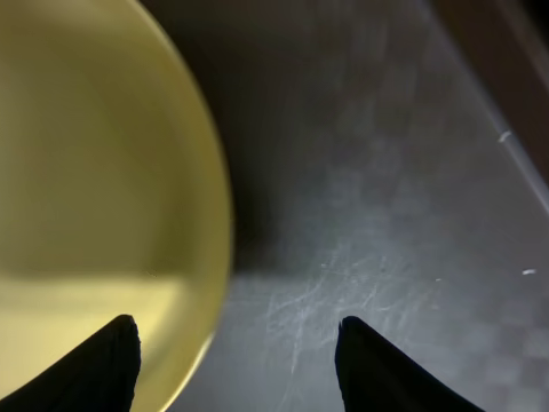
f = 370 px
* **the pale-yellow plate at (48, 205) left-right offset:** 2.5in to the left
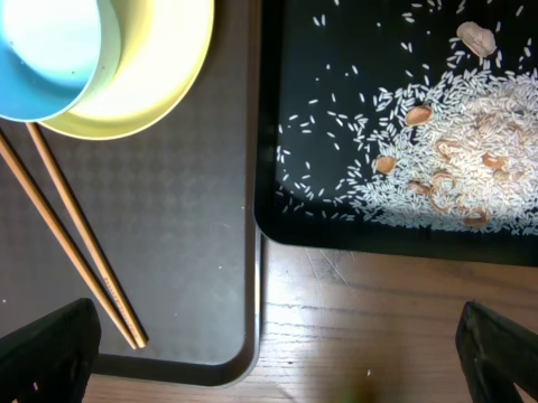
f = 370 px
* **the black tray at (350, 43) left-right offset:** 2.1in to the right
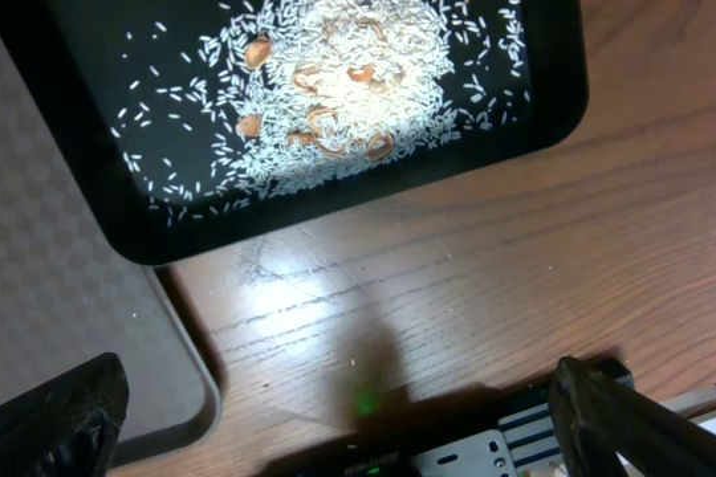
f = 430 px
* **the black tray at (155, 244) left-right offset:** 4.4in to the left
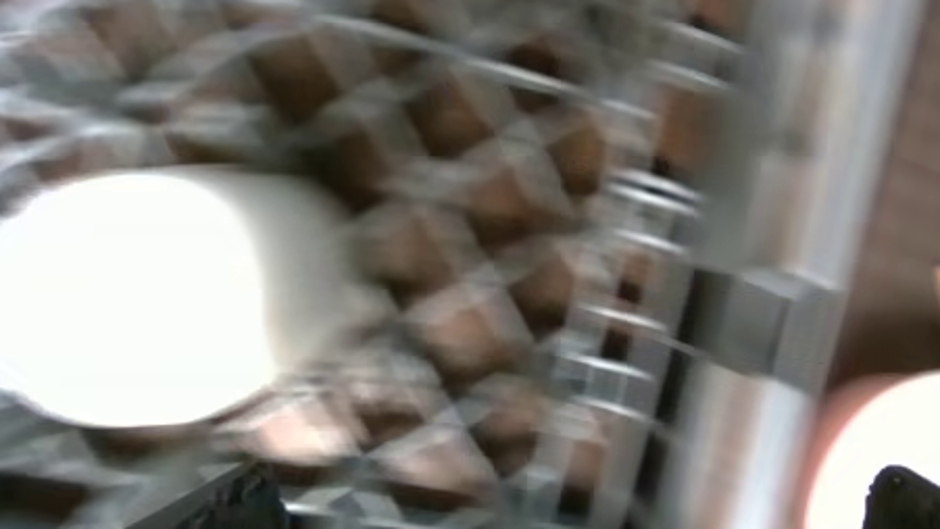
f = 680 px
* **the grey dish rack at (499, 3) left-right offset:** 1.0in to the left
